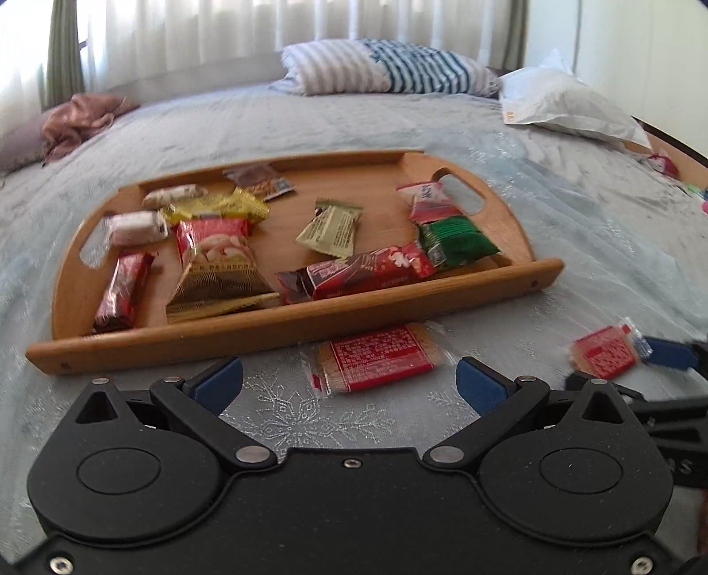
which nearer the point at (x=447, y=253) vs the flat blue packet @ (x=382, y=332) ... can't see any flat blue packet
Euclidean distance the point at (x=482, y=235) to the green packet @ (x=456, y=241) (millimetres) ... 23
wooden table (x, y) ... no wooden table in this image
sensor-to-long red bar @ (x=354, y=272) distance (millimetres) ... 199
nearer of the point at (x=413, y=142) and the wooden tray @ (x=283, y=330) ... wooden tray @ (x=283, y=330)
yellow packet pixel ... (x=217, y=208)
